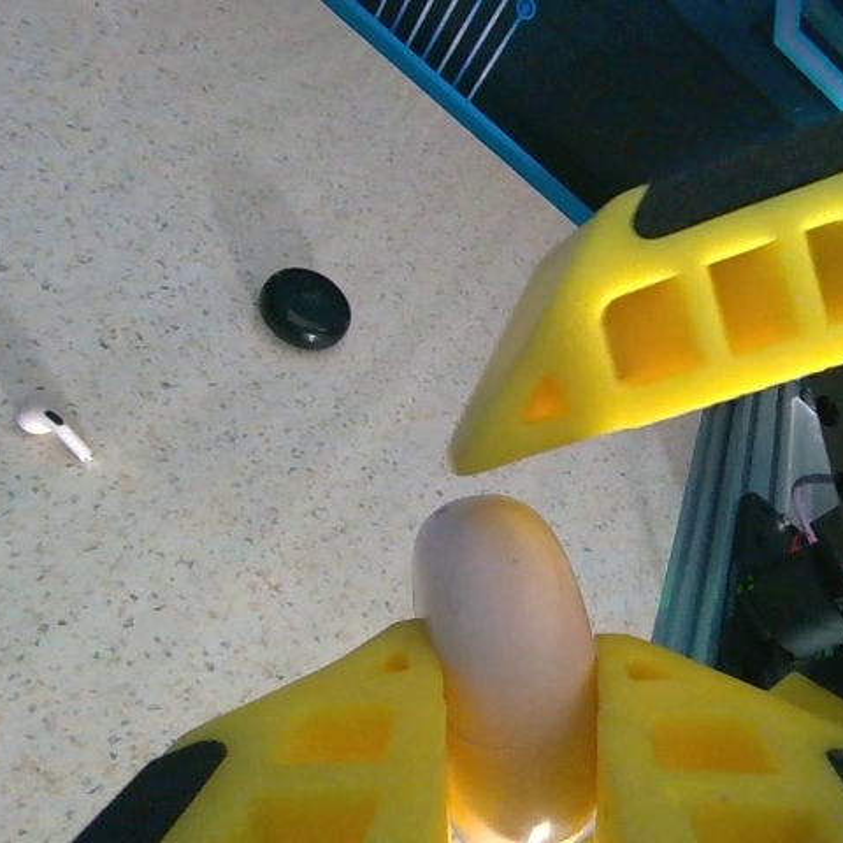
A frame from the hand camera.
If the photo were rotated 180 degrees, which side of the black round disc seen at (306, 308) would the earbud seen at (36, 420) be on, right or left? Return JSON. -> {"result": "right"}
If a tool must reach the black round disc seen at (306, 308) from the side not facing the earbud seen at (36, 420), is that left or right, from the camera's view? Return JSON. -> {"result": "right"}
